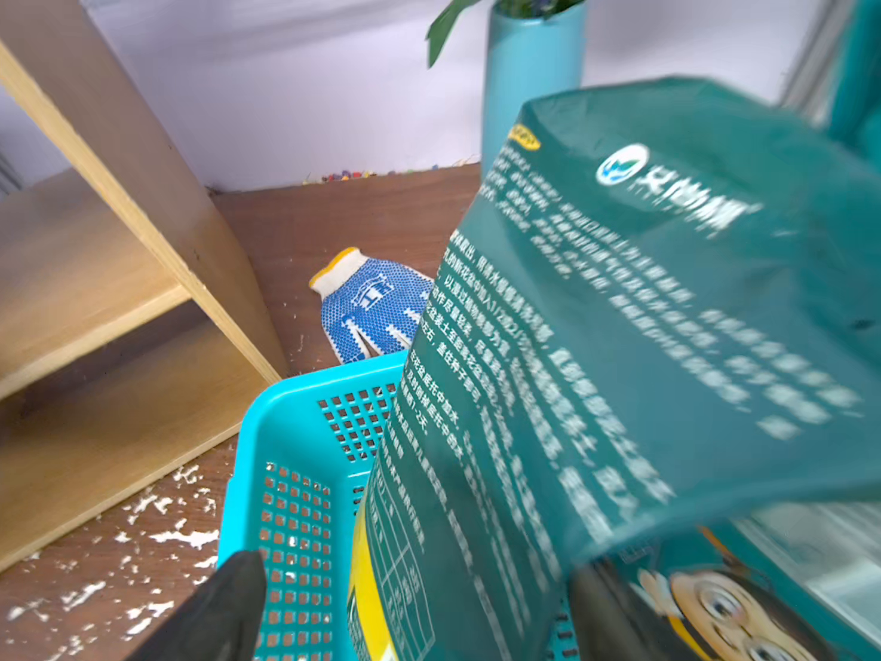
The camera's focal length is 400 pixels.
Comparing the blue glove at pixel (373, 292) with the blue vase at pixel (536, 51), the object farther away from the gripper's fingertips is the blue glove.
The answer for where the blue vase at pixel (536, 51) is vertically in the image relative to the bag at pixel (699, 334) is up.
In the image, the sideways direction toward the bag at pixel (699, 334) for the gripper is right.
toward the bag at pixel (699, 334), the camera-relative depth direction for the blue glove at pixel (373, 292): closer
